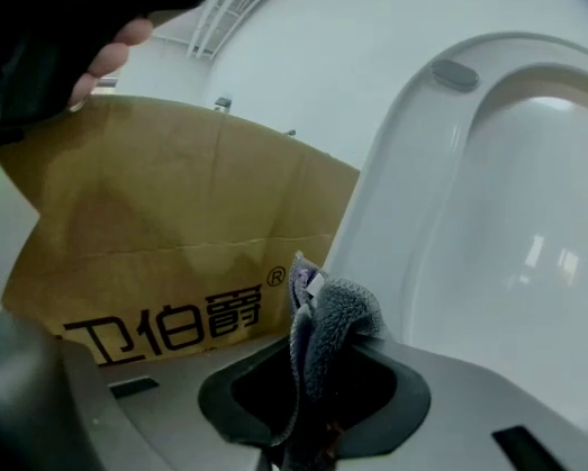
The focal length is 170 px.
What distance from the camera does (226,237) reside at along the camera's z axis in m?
0.179

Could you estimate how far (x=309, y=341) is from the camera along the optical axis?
8.3cm

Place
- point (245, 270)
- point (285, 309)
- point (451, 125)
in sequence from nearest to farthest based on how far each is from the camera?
point (451, 125) < point (245, 270) < point (285, 309)

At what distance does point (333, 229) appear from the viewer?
28.1cm

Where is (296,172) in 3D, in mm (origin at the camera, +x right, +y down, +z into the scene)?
(2, -76, 199)

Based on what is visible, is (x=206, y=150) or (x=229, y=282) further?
(x=229, y=282)

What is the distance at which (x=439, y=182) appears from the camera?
0.081m

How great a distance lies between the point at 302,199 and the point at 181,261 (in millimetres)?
157

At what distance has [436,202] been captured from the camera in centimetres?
8.3

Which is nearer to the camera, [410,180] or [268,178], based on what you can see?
[410,180]

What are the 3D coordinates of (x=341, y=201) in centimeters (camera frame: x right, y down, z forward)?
(7.7, -5.7, 26.9)

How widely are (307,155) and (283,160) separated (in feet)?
0.110

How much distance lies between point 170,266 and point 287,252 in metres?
0.143

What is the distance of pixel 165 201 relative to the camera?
0.133 metres

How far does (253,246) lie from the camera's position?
20.2cm

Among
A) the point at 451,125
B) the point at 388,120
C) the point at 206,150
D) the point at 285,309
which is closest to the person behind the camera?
the point at 451,125

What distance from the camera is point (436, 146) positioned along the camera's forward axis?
0.265ft

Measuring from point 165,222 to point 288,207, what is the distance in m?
0.133

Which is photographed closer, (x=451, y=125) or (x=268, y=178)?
(x=451, y=125)

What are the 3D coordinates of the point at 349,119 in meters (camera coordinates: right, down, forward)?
(0.133, -0.304, 0.381)

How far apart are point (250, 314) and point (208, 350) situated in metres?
0.083

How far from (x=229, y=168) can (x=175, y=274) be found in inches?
4.67

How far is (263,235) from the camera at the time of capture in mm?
206
